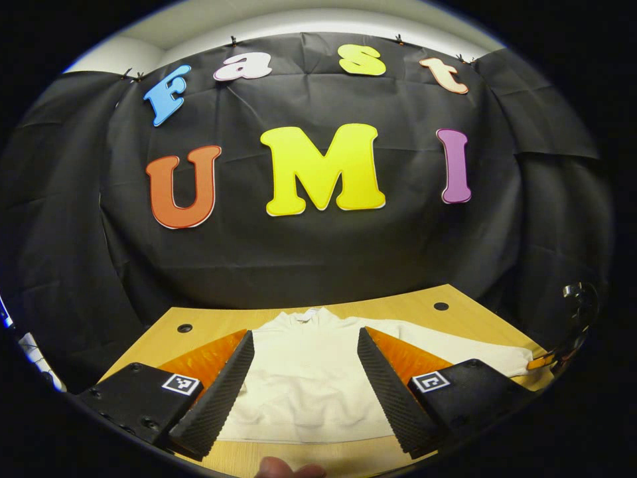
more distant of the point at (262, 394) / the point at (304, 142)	point at (304, 142)
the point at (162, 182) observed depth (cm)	57.3
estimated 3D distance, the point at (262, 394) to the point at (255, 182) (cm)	58.8
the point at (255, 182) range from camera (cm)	57.4
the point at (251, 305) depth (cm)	65.3
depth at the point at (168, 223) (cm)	59.9
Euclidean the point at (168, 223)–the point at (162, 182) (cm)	16.7
